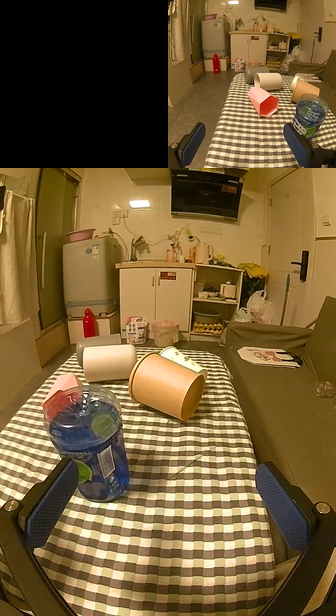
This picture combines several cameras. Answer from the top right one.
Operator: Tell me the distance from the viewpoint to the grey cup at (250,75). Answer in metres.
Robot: The grey cup at (250,75) lies at roughly 0.429 m from the camera.
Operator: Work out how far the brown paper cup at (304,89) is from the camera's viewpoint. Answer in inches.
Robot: Looking through the camera, the brown paper cup at (304,89) is about 11.9 in away.
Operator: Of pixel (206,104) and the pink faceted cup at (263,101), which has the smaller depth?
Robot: Of the pink faceted cup at (263,101) and pixel (206,104), the one nearer the lens is the pink faceted cup at (263,101).
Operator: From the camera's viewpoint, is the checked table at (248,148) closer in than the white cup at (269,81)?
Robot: yes
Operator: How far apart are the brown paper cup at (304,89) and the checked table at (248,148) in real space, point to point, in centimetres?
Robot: In the real scene, the brown paper cup at (304,89) and the checked table at (248,148) are separated by 24.2 cm, point to point.
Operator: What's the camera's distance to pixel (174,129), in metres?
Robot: From where the picture was taken, pixel (174,129) is about 0.689 m away.
